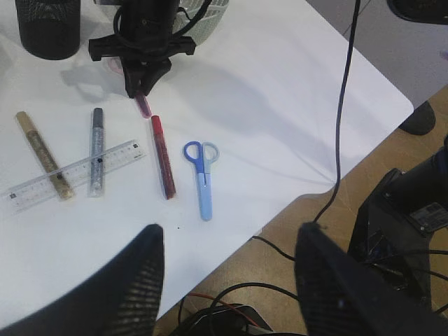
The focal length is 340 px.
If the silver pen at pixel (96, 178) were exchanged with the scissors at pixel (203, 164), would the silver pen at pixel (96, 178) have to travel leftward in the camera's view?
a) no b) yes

a

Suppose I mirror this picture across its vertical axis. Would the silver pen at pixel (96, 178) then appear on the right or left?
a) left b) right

b

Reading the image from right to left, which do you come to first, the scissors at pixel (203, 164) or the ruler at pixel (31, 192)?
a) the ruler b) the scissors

b

